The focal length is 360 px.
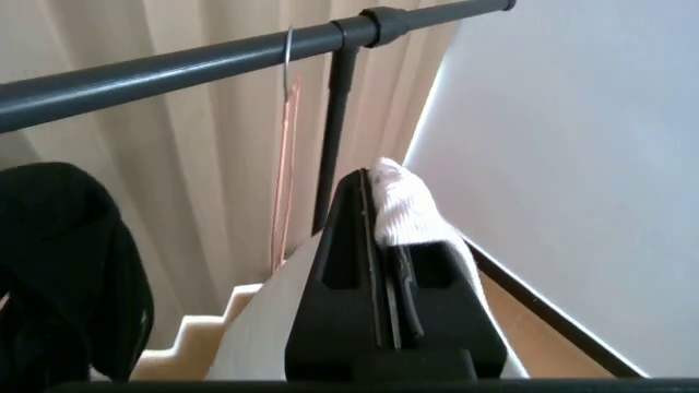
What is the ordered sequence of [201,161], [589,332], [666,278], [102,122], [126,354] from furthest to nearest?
[589,332]
[666,278]
[201,161]
[102,122]
[126,354]

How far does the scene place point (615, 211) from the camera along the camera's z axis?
3.701ft

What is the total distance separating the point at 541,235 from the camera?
1351 mm

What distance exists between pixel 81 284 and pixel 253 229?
2.478 feet

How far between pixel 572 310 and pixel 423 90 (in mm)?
1051

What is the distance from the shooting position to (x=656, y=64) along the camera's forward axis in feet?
2.982

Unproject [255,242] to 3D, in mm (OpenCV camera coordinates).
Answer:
(-298, 148, 1196)

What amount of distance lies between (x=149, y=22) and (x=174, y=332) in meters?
0.951

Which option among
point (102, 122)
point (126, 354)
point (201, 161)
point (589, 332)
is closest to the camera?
point (126, 354)

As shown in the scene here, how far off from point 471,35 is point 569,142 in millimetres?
483

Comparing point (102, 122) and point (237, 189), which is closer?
point (102, 122)

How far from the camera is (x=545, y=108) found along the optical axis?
3.759 ft

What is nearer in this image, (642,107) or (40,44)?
(40,44)

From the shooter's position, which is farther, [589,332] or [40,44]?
[589,332]

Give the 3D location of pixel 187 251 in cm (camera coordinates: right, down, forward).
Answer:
(-43.0, 14.5, 97.7)

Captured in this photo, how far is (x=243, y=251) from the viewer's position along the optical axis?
118.5cm

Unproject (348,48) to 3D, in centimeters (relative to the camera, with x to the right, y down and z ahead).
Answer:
(0.5, -14.2, 33.6)

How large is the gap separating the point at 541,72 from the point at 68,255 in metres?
1.257

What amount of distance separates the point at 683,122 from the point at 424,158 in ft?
2.793

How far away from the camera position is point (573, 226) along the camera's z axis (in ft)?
4.093

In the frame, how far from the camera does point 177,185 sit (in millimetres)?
811

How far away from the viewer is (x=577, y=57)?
1025 millimetres

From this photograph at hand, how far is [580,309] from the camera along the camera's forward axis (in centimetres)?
136.5
